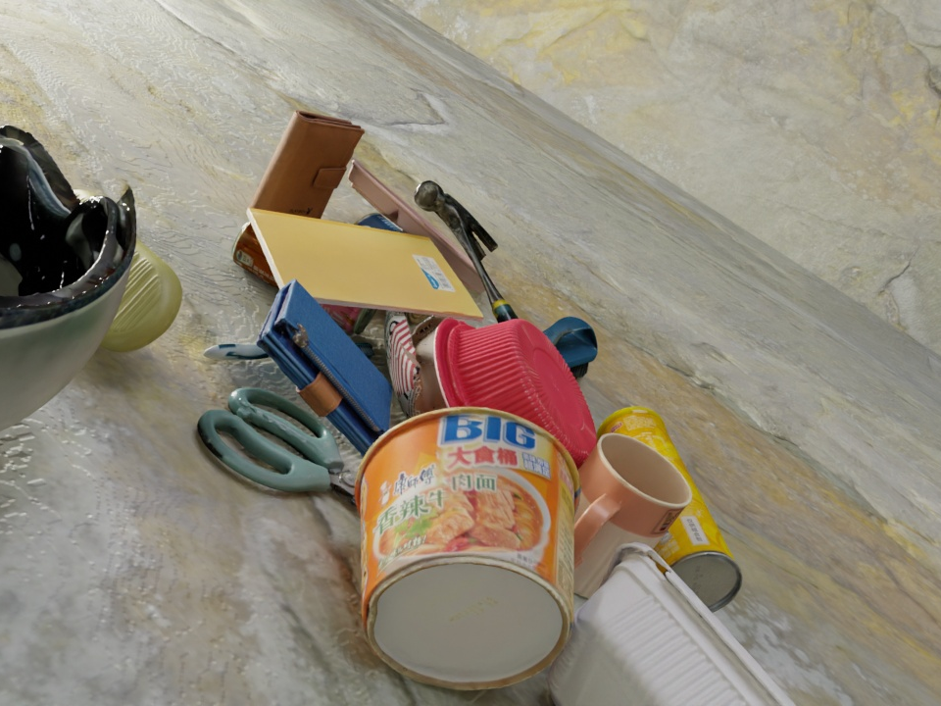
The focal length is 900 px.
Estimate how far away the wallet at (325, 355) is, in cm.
73.2
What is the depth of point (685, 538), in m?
0.775
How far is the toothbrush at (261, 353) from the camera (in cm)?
78.8
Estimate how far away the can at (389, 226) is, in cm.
97.5
